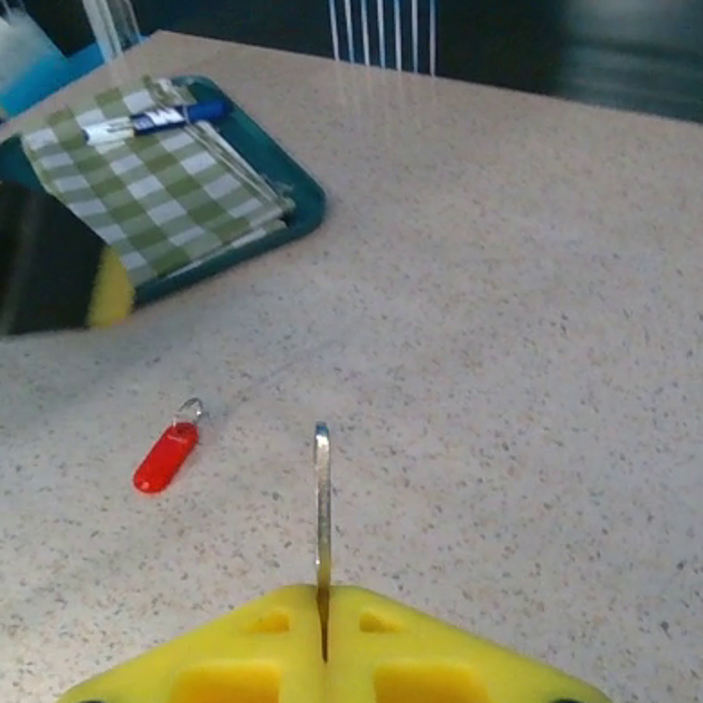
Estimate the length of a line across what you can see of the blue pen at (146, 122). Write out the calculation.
Real size ≈ 13.2 cm
Opposite edges: (86, 135), (228, 106)
Size in pixels = √((228 − 86)² + (135 − 106)²) = 145 px
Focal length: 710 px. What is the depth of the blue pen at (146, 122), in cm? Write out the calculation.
Depth = focal length × real size ÷ size in pixels = 710 × 13.2 ÷ 145 = 64.6 cm
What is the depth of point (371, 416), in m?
0.400
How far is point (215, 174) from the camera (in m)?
0.584
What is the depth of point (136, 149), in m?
0.631
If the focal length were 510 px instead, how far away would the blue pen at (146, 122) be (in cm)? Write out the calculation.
Depth = focal length × real size ÷ size in pixels = 510 × 13.2 ÷ 145 = 46.4 cm
